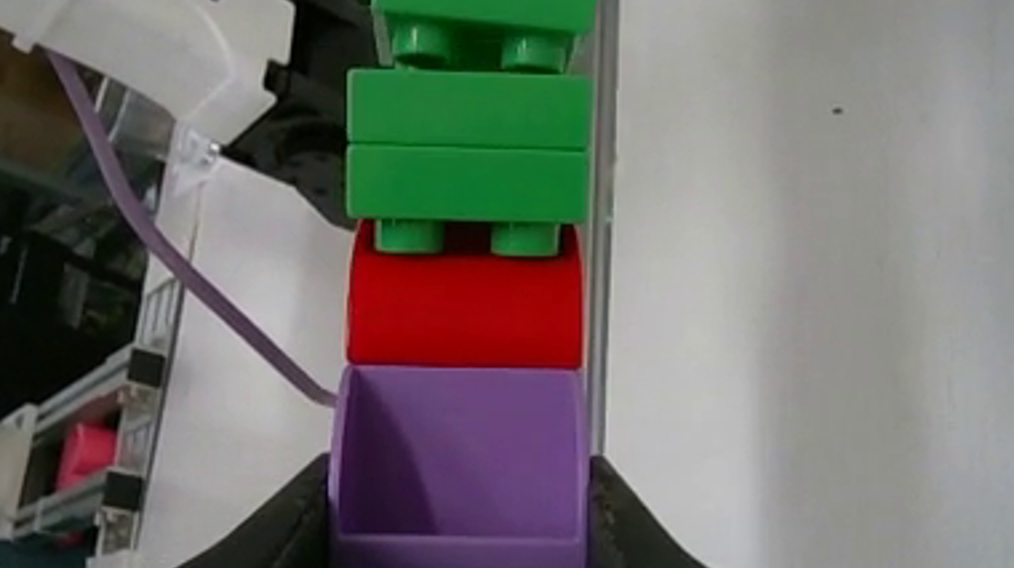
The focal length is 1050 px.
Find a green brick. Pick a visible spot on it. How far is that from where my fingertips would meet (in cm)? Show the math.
Where the fingertips would meet: at (465, 479), depth ≈ 14.9 cm
Green brick: at (398, 108), depth ≈ 13.5 cm
Ahead = object depth - fingertip depth = 13.5 - 14.9 = -1.4 cm
Right of the fingertips ≈ -0.8 cm
Down from the fingertips ≈ -4.9 cm
Distance = √(ahead² + right² + down²) = √((-1.4)² + (-0.8)² + (-4.9)²) = 5.2 cm
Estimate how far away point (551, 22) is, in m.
0.15
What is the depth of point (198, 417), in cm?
81.4
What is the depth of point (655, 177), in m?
0.46
